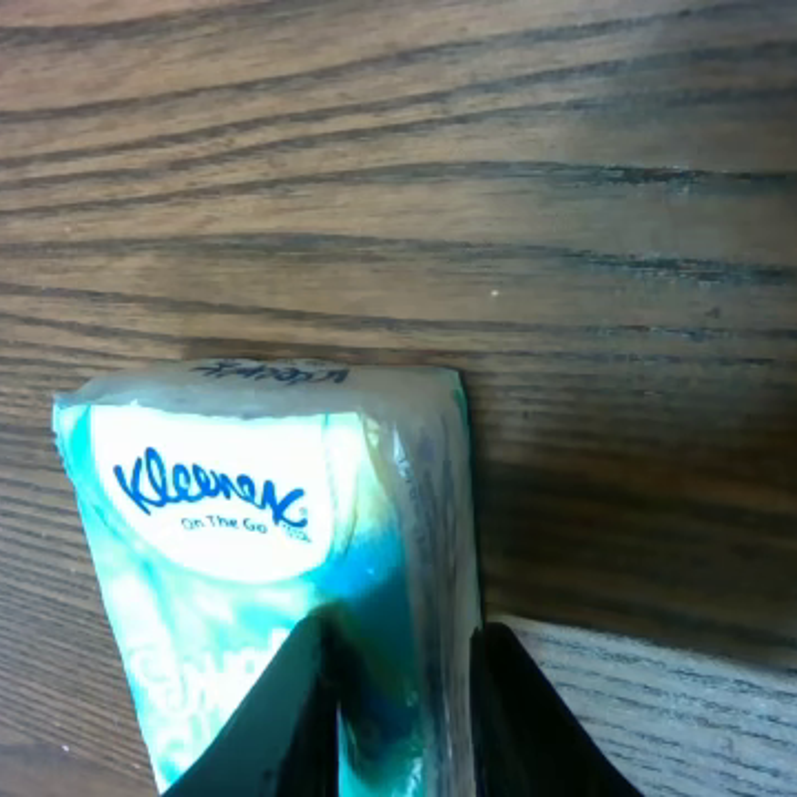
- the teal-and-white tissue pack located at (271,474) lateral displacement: 0.019 m to the left
